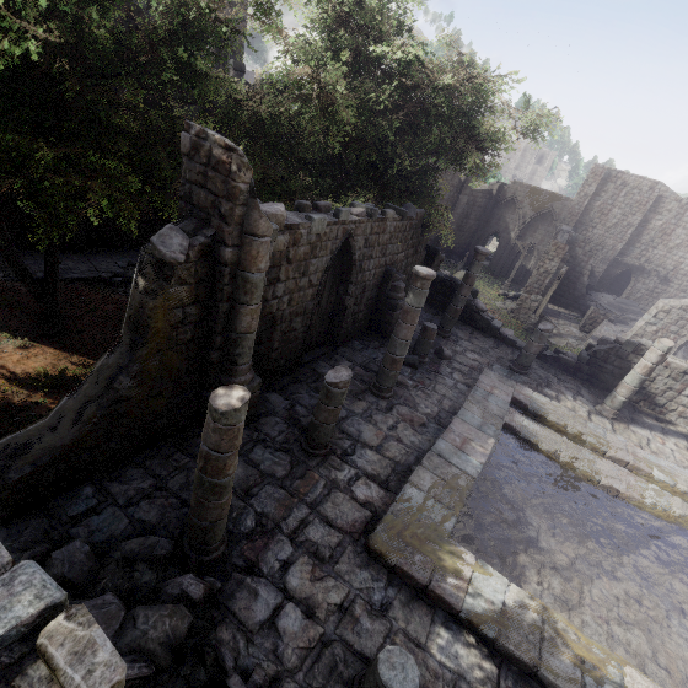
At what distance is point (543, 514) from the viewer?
1006 cm

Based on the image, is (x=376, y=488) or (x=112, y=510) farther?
(x=376, y=488)

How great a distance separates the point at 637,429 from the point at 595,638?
33.6 ft

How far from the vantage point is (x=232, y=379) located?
27.0 ft

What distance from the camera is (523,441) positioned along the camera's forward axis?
12.8 meters

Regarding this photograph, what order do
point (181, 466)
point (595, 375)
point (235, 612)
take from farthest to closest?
point (595, 375) > point (181, 466) > point (235, 612)

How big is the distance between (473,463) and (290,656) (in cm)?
618

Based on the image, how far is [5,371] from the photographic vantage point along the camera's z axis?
993 cm

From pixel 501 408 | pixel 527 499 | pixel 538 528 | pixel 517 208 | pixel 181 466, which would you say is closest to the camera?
pixel 181 466

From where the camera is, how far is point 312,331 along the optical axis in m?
12.5

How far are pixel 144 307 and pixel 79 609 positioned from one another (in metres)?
5.19

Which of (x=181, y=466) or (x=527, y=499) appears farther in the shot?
(x=527, y=499)

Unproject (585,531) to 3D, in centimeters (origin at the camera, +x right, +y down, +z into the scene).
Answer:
(602, 471, 1001)

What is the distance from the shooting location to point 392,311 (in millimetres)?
15381

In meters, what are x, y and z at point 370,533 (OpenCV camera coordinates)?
(0.51, 3.81, 7.77)

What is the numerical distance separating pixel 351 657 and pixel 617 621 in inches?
233

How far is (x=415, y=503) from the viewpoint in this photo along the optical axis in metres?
8.32

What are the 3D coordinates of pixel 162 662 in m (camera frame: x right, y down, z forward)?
(-2.29, 4.02, 4.68)

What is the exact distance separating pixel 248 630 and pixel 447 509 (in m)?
4.63

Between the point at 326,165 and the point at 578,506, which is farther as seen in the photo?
the point at 326,165

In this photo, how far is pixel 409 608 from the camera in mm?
6730

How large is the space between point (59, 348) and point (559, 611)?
14.3m

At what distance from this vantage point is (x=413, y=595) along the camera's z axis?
274 inches
